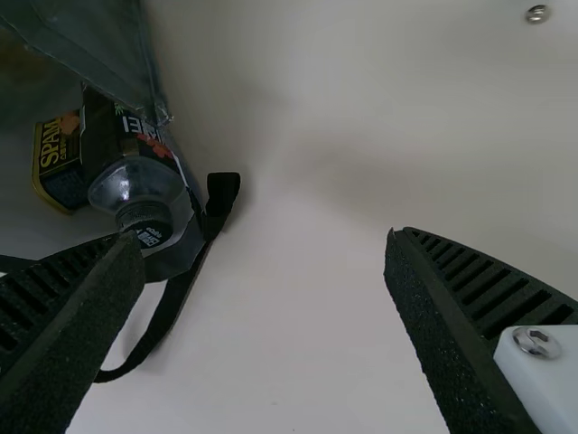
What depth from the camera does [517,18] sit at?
0.770 feet

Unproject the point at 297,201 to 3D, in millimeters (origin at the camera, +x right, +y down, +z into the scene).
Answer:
(6, -11, 261)

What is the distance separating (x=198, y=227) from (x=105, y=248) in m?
0.184

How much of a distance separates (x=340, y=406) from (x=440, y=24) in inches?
10.57

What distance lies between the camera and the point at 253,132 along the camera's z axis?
0.300 metres

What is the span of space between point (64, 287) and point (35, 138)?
33.1 cm

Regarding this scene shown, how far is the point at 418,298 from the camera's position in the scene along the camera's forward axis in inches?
3.54

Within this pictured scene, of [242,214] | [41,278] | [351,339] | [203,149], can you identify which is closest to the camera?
[41,278]

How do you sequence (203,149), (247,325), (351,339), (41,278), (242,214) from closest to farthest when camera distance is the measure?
(41,278), (351,339), (247,325), (242,214), (203,149)

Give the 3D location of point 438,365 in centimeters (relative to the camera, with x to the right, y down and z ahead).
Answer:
(3.3, 3.3, 7.7)

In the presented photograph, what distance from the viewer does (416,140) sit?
237 mm

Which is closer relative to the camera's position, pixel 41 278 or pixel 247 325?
pixel 41 278

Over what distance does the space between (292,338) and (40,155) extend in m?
0.285

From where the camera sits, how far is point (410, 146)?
0.238 meters

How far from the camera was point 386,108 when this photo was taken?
0.835 feet

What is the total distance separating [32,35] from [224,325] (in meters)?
0.198

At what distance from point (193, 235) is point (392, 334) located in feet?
0.546

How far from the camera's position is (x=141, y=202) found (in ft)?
0.875

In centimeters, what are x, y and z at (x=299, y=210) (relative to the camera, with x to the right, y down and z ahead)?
(0.7, -0.5, 25.7)

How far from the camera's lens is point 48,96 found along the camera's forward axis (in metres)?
0.461

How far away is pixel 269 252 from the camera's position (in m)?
0.257

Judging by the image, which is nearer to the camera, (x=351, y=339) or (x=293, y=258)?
(x=351, y=339)

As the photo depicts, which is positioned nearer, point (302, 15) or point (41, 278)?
point (41, 278)
